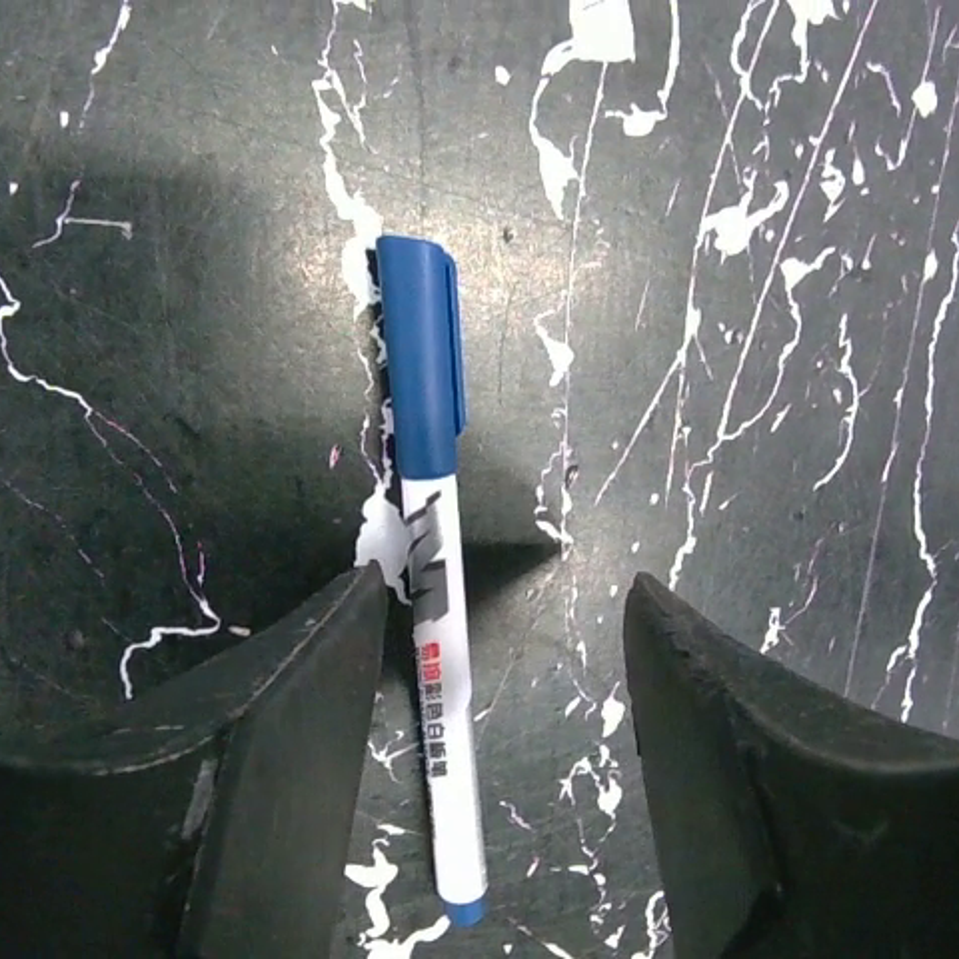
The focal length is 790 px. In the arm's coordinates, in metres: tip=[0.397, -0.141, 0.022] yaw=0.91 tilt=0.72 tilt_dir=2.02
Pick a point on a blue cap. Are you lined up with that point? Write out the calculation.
Blue cap: at (416, 270)
Spot straight below the gripper: (480, 566)
Error right in the image ~ -0.014 m
Error up in the image ~ 0.057 m
Image right, in the arm's axes = (cos(yaw), sin(yaw)) = (cos(0.91), sin(0.91)) = (0.614, 0.790)
Image up, in the arm's axes = (-sin(yaw), cos(yaw)) = (-0.790, 0.614)
Move = error right * image right + error up * image up = -0.014 * (0.614, 0.790) + 0.057 * (-0.790, 0.614) = (-0.054, 0.024) m
Target = tip + move = (0.397, -0.141) + (-0.054, 0.024) = (0.343, -0.117) m
Distance to move = sqrt((-0.054)**2 + 0.024**2) = 0.059 m
Lined up (within 0.02 m)? 0.059 >= 0.02, so no
